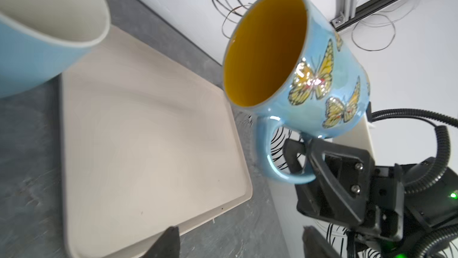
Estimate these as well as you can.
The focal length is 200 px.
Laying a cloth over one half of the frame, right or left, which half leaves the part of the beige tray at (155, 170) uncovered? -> Right
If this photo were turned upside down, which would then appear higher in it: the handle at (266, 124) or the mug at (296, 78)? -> The handle
